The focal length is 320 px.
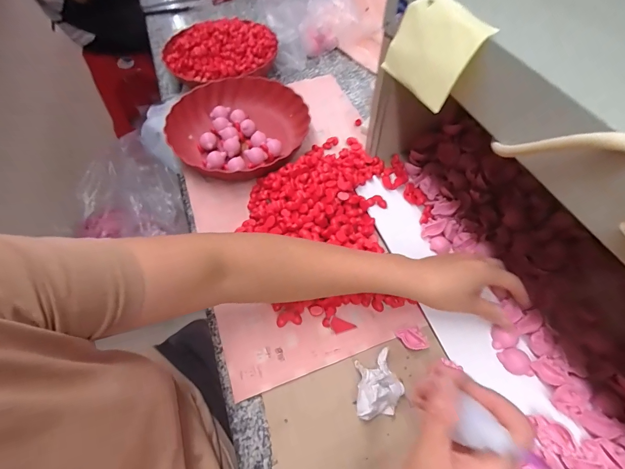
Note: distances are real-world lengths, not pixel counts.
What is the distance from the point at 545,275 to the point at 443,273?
16.8 centimetres

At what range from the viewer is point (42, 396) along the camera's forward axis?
0.19 metres

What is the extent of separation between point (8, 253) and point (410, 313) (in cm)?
38.8

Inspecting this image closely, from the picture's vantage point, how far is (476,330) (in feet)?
1.26

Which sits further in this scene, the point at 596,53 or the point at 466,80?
the point at 596,53

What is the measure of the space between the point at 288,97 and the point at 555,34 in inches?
16.00

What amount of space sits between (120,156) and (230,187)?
3.278ft

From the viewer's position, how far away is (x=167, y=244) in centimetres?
28.7

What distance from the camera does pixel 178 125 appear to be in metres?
0.57

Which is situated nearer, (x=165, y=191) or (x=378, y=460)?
(x=378, y=460)

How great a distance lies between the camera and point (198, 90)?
0.59 m

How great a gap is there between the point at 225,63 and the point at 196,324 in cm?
49.5

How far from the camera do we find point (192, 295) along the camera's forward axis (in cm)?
30.2

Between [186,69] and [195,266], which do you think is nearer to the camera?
[195,266]

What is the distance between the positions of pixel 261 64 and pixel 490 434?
2.236 feet

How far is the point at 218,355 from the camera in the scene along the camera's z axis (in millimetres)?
388

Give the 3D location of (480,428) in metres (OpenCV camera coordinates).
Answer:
(0.114, 0.132, 0.215)

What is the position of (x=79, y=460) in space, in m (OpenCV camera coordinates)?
(-0.144, 0.140, 0.196)

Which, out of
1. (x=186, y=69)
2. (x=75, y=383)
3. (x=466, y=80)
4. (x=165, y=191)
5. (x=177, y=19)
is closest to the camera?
(x=75, y=383)

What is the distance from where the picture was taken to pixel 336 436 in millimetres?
341

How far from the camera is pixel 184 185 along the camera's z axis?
1.763 feet

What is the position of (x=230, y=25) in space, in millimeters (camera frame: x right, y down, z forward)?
(-169, -434, 654)

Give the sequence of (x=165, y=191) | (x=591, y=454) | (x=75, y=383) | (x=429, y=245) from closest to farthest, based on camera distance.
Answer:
1. (x=75, y=383)
2. (x=591, y=454)
3. (x=429, y=245)
4. (x=165, y=191)
